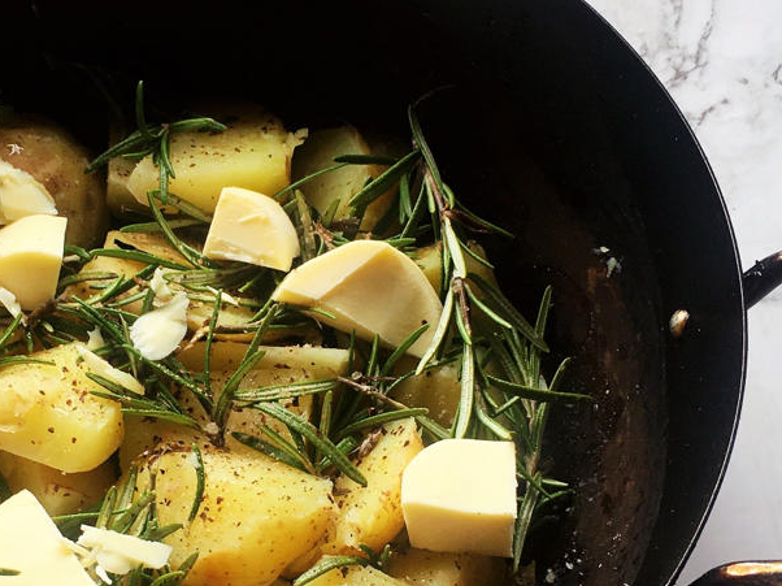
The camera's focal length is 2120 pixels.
Straight-line distance, the pot interior at (177, 27) to the chopped garlic at (120, 551): 0.14m.
Along the camera's viewing axis, the pot interior is 0.52m out.
From the lens, the chopped garlic at (120, 551) is about 0.44m away.
